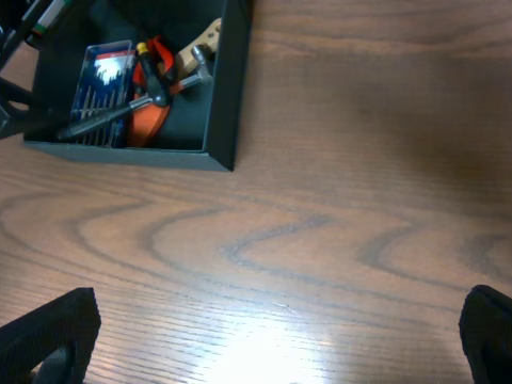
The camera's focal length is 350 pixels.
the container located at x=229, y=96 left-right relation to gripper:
Left
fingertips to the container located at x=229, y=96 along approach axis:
28.4 cm
